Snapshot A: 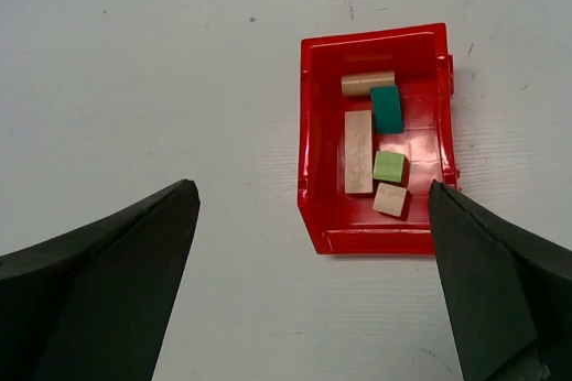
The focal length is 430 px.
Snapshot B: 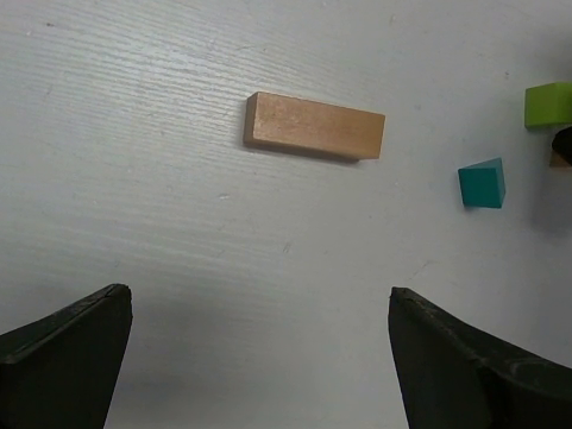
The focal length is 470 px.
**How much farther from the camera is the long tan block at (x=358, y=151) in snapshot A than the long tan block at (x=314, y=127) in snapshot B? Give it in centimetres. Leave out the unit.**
13.2

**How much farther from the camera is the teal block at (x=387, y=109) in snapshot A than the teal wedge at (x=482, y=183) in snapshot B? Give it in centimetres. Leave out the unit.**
9.6

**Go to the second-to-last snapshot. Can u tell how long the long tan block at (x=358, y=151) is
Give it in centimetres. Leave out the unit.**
7.4

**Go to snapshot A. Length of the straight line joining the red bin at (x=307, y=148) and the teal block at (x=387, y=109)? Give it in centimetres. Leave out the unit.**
9.0

